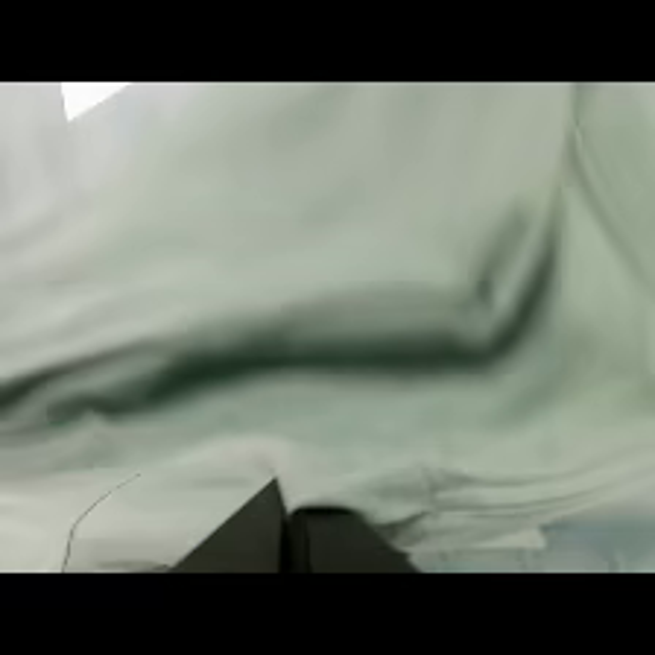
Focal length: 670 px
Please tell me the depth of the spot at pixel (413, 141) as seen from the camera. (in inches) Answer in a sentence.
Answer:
The camera sees the spot at pixel (413, 141) at a depth of 11.8 in.
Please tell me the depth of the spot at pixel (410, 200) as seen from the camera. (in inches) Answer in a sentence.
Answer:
The camera sees the spot at pixel (410, 200) at a depth of 12.1 in.
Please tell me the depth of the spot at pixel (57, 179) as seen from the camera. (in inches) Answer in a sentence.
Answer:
The camera sees the spot at pixel (57, 179) at a depth of 17.3 in.
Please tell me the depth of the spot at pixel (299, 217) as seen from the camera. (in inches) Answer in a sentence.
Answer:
The camera sees the spot at pixel (299, 217) at a depth of 13.6 in.
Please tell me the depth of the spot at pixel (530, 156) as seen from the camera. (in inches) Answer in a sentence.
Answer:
The camera sees the spot at pixel (530, 156) at a depth of 10.6 in.
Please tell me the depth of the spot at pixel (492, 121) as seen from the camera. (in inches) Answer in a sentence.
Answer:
The camera sees the spot at pixel (492, 121) at a depth of 10.9 in.
